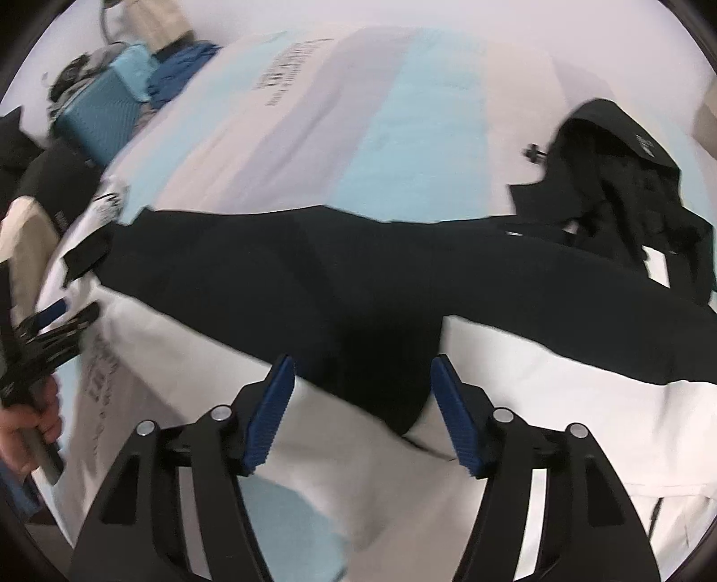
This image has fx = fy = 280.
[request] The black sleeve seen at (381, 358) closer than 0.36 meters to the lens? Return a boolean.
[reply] True
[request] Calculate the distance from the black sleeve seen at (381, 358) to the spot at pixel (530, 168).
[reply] Around 0.282 meters.
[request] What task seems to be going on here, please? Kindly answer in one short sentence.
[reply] Someone seems to be folding or spreading out a black and white hooded garment using hand-held grippers.
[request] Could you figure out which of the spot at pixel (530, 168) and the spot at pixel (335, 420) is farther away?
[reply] The spot at pixel (530, 168).
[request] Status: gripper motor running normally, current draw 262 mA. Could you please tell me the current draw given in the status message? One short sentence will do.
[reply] The current draw is 262 mA.
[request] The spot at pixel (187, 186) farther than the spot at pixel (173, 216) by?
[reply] Around 0.067 meters.
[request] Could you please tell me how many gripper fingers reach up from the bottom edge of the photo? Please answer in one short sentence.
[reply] Two gripper fingers reach up from the bottom edge.
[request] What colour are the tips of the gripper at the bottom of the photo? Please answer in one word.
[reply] Blue
